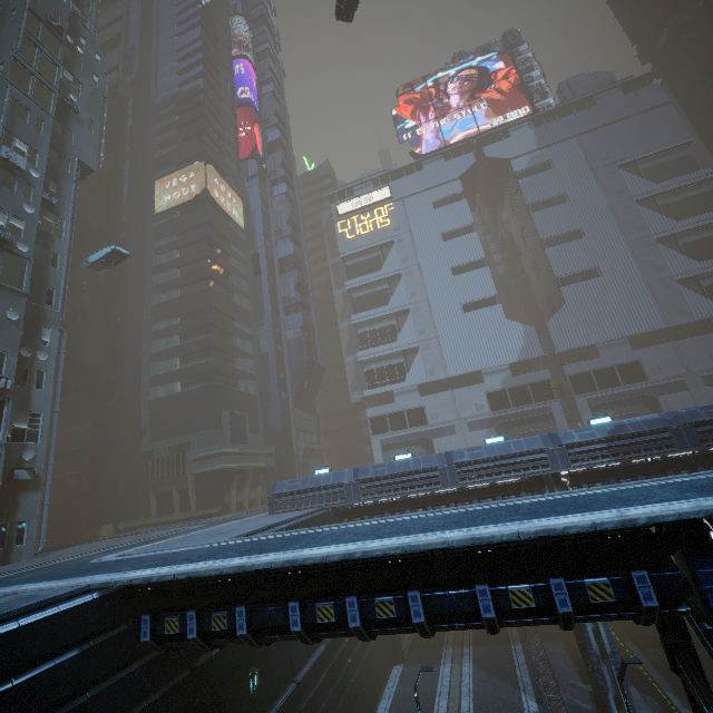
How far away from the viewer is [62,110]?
29.4 metres

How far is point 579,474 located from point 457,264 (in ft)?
125

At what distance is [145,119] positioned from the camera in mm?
53062

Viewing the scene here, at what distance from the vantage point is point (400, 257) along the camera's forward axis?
5481 cm

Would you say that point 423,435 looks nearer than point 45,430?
No

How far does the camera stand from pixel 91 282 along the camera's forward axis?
41.3 meters

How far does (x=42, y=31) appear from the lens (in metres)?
27.6

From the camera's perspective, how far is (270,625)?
7.90 metres

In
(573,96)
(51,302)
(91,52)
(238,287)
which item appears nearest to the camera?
(51,302)

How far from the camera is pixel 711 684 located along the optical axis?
20.8 m

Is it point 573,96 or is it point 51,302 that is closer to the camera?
point 51,302

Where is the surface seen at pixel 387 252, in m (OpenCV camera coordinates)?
(4.84, -16.47, 56.38)

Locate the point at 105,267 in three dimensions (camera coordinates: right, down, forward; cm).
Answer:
(-2286, -806, 3244)

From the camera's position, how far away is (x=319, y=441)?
178 ft

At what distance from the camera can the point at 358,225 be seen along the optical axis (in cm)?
5872

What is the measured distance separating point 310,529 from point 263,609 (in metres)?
4.19

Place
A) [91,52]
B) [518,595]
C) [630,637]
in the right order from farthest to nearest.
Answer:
[91,52] > [630,637] > [518,595]

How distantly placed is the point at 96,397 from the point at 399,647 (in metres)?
37.6

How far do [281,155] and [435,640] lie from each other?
6880cm

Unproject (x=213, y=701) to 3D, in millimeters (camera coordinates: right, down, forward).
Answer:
(-4427, 10662, 11023)

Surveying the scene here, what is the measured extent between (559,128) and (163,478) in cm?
6915

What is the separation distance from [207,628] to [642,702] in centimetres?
2438

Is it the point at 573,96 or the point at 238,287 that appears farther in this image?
the point at 573,96
